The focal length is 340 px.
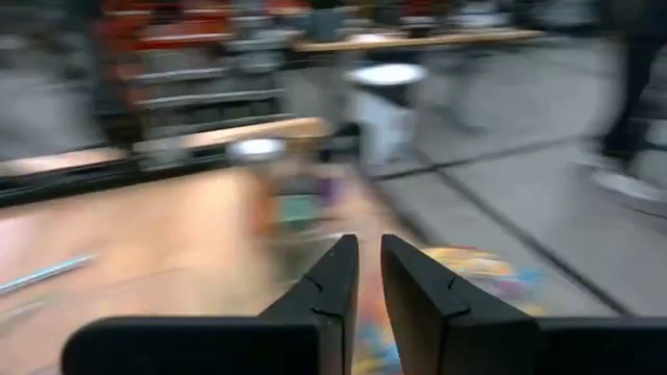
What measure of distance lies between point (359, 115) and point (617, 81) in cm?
144.2

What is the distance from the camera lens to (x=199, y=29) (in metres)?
1.907

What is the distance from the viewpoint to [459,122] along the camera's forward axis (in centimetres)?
302.1

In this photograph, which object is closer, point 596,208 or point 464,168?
point 596,208

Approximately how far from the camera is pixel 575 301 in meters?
1.405

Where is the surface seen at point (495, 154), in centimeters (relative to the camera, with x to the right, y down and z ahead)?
(120.6, -25.9, 251.7)

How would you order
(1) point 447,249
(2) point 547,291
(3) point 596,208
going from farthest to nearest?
(3) point 596,208 → (2) point 547,291 → (1) point 447,249

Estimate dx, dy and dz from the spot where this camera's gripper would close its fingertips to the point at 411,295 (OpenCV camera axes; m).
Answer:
(0.006, 0.005, -0.034)

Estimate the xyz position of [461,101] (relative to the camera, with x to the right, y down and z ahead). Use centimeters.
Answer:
(130.5, -90.7, 347.0)

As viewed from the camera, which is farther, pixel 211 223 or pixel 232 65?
pixel 232 65

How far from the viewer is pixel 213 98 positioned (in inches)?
82.53

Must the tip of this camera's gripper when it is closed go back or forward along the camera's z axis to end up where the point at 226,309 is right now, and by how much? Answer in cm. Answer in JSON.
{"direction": "forward", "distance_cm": 25.4}

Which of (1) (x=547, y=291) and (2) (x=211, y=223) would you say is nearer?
(2) (x=211, y=223)

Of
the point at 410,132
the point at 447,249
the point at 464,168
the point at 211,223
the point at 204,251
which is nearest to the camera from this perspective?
the point at 447,249

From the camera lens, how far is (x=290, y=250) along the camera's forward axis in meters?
0.325

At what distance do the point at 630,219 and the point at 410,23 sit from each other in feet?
6.224

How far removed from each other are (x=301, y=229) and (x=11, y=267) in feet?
1.265

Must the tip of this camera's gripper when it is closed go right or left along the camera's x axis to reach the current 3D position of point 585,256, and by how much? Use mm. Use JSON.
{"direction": "right", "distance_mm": 1210}

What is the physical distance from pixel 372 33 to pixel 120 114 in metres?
2.210

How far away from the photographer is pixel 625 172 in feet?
7.007

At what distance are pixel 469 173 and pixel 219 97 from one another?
1723 millimetres

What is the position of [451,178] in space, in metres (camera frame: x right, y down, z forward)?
(0.774, -0.069, 2.230)

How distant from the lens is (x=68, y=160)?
609mm

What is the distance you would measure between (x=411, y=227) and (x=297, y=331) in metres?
0.435

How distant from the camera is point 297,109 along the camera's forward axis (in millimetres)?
2947

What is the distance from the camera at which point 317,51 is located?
2090mm

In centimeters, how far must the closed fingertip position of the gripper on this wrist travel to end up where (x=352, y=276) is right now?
3.6
